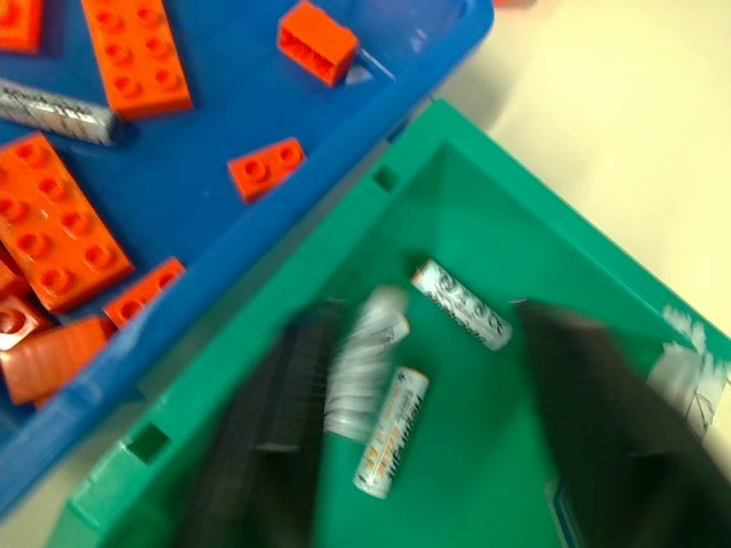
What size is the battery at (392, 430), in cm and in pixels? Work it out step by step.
Physical size ≈ 5.0 cm
Edge pixels: (367, 493), (416, 371)
Size in the image = √((416 − 367)² + (493 − 371)²) = 131 px
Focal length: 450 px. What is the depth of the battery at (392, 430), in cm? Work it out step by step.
Distance = focal length × physical size / size in the image = 450 × 5.0 / 131 = 17.2 cm
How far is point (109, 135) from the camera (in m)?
0.180
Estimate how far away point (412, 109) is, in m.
0.153
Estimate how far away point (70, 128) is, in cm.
17.6
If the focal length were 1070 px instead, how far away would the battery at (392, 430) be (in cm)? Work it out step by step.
Distance = focal length × physical size / size in the image = 1070 × 5.0 / 131 = 40.8 cm
